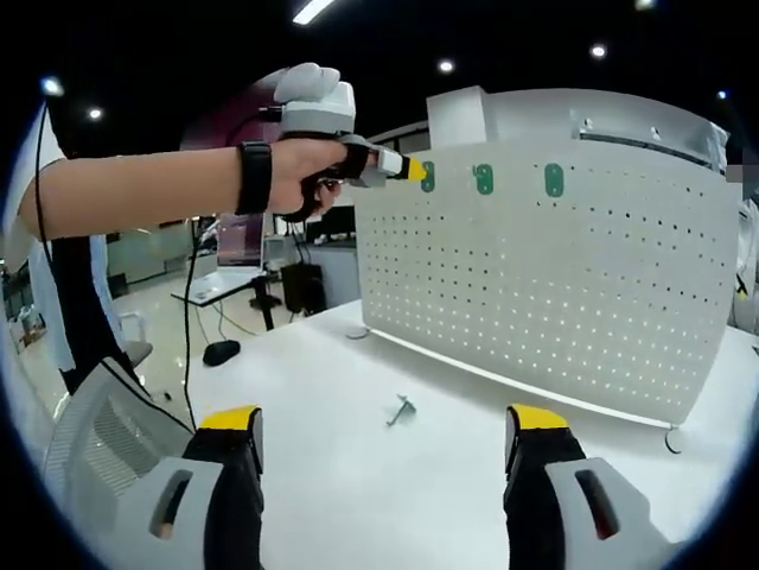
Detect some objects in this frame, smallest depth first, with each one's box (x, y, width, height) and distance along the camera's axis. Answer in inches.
- green plastic hook plate: [544, 163, 21, 35], 9.5 in
- green plastic hook plate: [472, 164, 23, 31], 12.2 in
- green plastic hook plate: [420, 162, 15, 30], 14.9 in
- black computer mouse: [203, 340, 38, 27], 17.4 in
- laptop: [187, 214, 77, 92], 30.8 in
- black computer tower: [281, 264, 45, 51], 102.6 in

